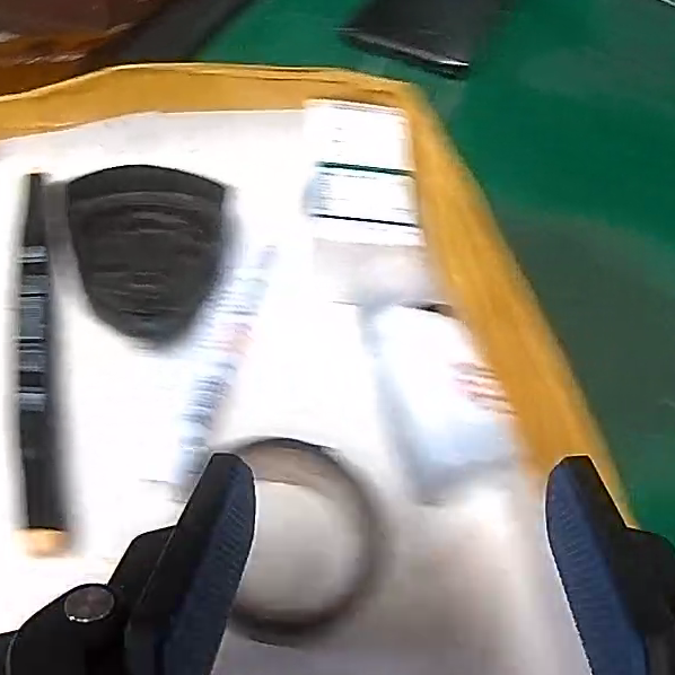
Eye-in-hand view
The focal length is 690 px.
If this photo were rotated 90 degrees clockwise, would the white bottle seen at (439,403) end up nearer the top or bottom? -> bottom
With y measured upward from the image's bottom edge, which of the black tape roll seen at (298,544) or the white paint pen seen at (219,369) comes first when sorting by y ascending? -> the black tape roll
After a horizontal mirror of the image, is the black marker seen at (38,369) found to the left or right of the black tape roll seen at (298,544)? -> right
To set a cup down as far from the black marker seen at (38,369) as possible, which side of the image should it go on, right or left? -> right
If things can only be pushed leftward in the camera's view, which of the white bottle seen at (439,403) or the black tape roll seen at (298,544) should be pushed to widen the gap between them? -> the black tape roll
